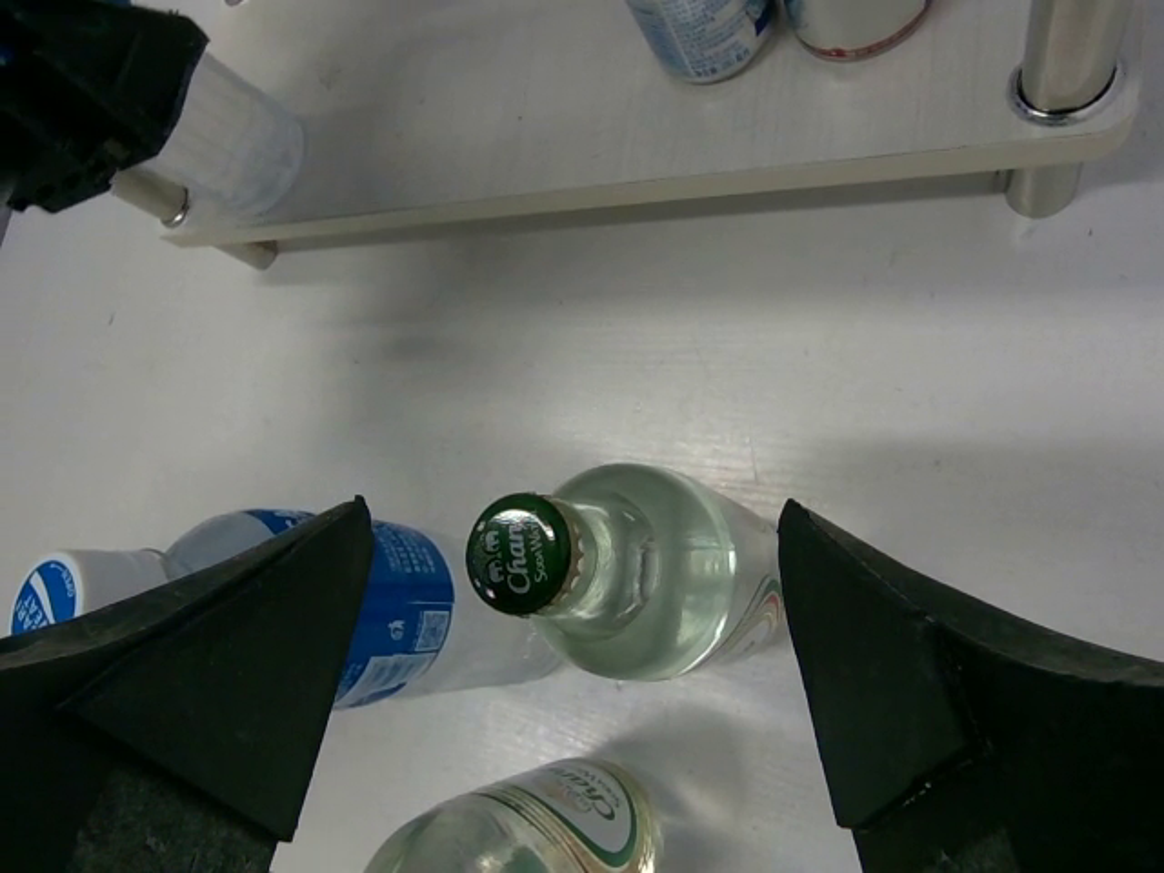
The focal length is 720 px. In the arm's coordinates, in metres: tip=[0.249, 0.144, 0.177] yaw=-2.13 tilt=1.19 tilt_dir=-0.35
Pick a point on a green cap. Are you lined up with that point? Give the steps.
Green cap: pixel (519, 555)
Spot straight below the gripper: (633, 537)
Error right in the image ~ -0.014 m
Error up in the image ~ -0.006 m
Image right, in the arm's axes = (cos(yaw), sin(yaw)) = (cos(-2.13), sin(-2.13)) = (-0.531, -0.848)
Image up, in the arm's axes = (-sin(yaw), cos(yaw)) = (0.848, -0.531)
Move = error right * image right + error up * image up = -0.014 * (-0.531, -0.848) + (-0.006) * (0.848, -0.531) = (0.002, 0.015) m
Target = tip + move = (0.249, 0.144) + (0.002, 0.015) = (0.251, 0.159) m
Length of the move = sqrt(0.002**2 + 0.015**2) = 0.015 m
Lined up (within 0.02 m)? 0.015 < 0.02, so yes
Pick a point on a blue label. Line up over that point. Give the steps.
Blue label: pixel (46, 601)
Spot straight below the gripper: (633, 537)
Error right in the image ~ -0.115 m
Error up in the image ~ -0.016 m
Image right, in the arm's axes = (cos(yaw), sin(yaw)) = (cos(-2.13), sin(-2.13)) = (-0.531, -0.848)
Image up, in the arm's axes = (-sin(yaw), cos(yaw)) = (0.848, -0.531)
Move = error right * image right + error up * image up = -0.115 * (-0.531, -0.848) + (-0.016) * (0.848, -0.531) = (0.047, 0.106) m
Target = tip + move = (0.249, 0.144) + (0.047, 0.106) = (0.296, 0.250) m
Length of the move = sqrt(0.047**2 + 0.106**2) = 0.116 m
Lined up before the move (within 0.02 m)? 0.116 >= 0.02, so no
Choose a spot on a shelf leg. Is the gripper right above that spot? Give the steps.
Shelf leg: pixel (1073, 35)
Spot straight below the gripper: (633, 537)
Error right in the image ~ 0.115 m
Error up in the image ~ 0.136 m
Image right, in the arm's axes = (cos(yaw), sin(yaw)) = (cos(-2.13), sin(-2.13)) = (-0.531, -0.848)
Image up, in the arm's axes = (-sin(yaw), cos(yaw)) = (0.848, -0.531)
Move = error right * image right + error up * image up = 0.115 * (-0.531, -0.848) + 0.136 * (0.848, -0.531) = (0.054, -0.170) m
Target = tip + move = (0.249, 0.144) + (0.054, -0.170) = (0.303, -0.026) m
Length of the move = sqrt(0.054**2 + (-0.170)**2) = 0.178 m
Lined up (within 0.02 m)? 0.178 >= 0.02, so no
